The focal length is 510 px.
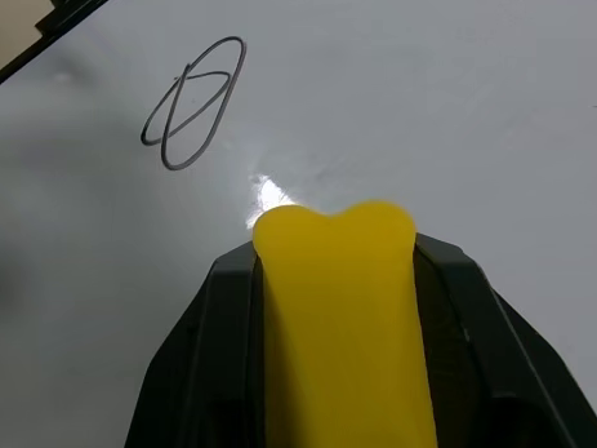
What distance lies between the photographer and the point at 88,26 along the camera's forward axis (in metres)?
0.161

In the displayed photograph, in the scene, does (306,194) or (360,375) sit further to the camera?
(306,194)

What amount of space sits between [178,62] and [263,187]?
0.052 meters

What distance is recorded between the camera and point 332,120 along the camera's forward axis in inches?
5.02

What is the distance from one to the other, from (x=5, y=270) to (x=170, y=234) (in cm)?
4.3

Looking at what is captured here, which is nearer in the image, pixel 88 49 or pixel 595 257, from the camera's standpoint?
pixel 595 257

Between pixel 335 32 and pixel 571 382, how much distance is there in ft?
0.351

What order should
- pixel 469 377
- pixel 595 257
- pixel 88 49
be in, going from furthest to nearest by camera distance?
pixel 88 49, pixel 595 257, pixel 469 377

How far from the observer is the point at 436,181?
11.5 centimetres

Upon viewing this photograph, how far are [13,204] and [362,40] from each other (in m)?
0.104

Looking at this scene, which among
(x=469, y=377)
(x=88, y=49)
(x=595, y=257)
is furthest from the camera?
(x=88, y=49)

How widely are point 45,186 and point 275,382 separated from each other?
0.292 feet

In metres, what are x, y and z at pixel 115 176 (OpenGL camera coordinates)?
(-0.048, 0.012, -0.131)

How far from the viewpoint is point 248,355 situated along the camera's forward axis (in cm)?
6.6

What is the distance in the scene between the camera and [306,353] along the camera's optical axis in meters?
0.084

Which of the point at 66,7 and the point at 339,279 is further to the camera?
the point at 66,7

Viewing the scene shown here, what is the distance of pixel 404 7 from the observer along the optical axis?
13.9cm

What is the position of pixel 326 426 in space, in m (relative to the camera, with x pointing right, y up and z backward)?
(0.004, -0.031, -0.080)

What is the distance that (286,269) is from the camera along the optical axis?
0.090 metres

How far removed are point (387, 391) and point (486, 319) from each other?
2.1 cm

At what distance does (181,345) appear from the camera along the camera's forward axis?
0.070 meters

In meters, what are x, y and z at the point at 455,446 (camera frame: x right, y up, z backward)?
(0.021, -0.030, -0.069)

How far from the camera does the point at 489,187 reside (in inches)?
4.43
